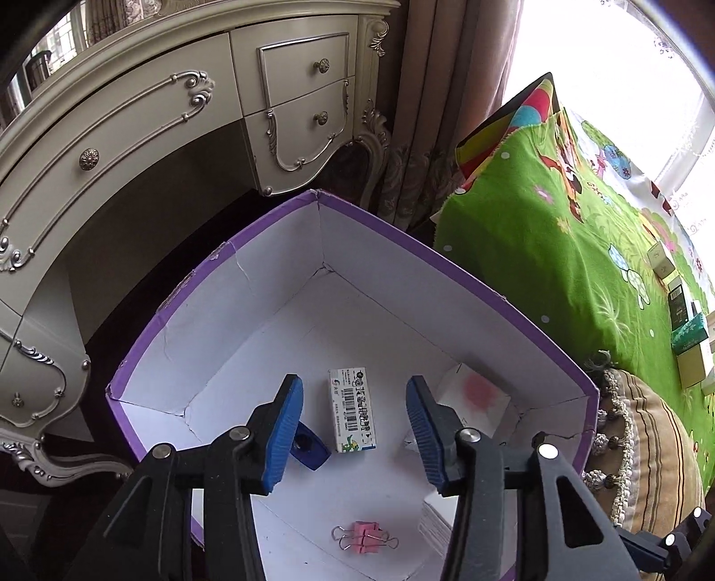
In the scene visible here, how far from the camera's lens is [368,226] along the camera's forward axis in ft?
0.689

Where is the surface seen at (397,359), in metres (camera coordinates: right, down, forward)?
(0.045, 0.051, 0.272)

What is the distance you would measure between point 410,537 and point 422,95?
2.500 ft

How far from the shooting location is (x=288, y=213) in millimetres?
215

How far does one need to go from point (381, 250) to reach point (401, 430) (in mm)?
165

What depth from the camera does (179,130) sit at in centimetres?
25.6

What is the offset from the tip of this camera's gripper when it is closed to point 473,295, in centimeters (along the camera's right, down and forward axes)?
(8.9, -4.5, 5.8)

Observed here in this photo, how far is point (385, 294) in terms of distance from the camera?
27.3 cm

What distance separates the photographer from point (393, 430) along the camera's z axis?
24.0 centimetres

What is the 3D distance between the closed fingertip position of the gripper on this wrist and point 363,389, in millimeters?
109

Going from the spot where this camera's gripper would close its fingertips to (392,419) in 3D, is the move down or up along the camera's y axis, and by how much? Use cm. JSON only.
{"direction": "down", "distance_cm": 7.0}

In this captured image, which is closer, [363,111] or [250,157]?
[250,157]

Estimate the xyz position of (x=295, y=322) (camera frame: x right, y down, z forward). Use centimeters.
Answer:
(-6.0, 1.4, 28.6)

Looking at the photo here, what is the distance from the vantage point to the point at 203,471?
0.061 m

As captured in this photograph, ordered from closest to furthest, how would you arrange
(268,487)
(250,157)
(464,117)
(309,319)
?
(268,487) < (309,319) < (250,157) < (464,117)

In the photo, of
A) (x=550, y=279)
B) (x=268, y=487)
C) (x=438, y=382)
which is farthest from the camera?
(x=438, y=382)

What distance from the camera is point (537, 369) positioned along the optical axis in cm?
18.7

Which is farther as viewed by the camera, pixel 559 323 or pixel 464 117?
pixel 464 117

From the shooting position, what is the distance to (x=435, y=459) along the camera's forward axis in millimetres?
71

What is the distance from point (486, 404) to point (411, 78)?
0.629m

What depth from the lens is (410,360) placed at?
0.892 feet

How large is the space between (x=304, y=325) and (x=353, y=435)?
125mm

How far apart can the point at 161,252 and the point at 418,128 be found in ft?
2.991

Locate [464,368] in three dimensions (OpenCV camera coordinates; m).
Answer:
(0.102, 0.055, 0.235)

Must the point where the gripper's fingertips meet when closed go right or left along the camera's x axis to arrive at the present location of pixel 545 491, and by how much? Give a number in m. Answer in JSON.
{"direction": "right", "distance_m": 0.051}

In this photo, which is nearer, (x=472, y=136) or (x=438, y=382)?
(x=438, y=382)

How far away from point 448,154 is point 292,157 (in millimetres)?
408
